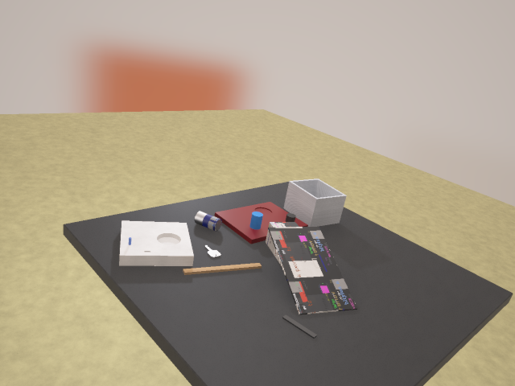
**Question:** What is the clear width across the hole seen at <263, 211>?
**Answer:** ~50 millimeters

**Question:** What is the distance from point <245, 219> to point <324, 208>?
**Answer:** ~227 millimeters

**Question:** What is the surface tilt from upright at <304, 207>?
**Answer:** ~0°

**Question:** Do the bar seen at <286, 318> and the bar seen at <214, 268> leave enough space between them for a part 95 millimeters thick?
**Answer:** yes

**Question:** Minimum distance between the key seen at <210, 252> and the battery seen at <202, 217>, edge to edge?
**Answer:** ~70 millimeters

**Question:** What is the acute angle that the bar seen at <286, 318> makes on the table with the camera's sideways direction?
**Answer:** ~39°

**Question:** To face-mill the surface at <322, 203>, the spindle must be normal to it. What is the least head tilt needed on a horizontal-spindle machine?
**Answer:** ~1°

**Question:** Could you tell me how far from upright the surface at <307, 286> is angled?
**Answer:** ~71°

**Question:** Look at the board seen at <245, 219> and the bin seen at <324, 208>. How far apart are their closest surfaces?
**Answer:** ~13 millimeters

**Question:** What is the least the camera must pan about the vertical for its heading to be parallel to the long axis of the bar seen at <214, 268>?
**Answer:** ~63°

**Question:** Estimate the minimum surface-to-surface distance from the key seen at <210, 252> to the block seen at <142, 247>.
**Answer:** ~38 millimeters

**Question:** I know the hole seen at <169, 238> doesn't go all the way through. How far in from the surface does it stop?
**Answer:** ~11 millimeters

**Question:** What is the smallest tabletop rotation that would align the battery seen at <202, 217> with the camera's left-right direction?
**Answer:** ~27°

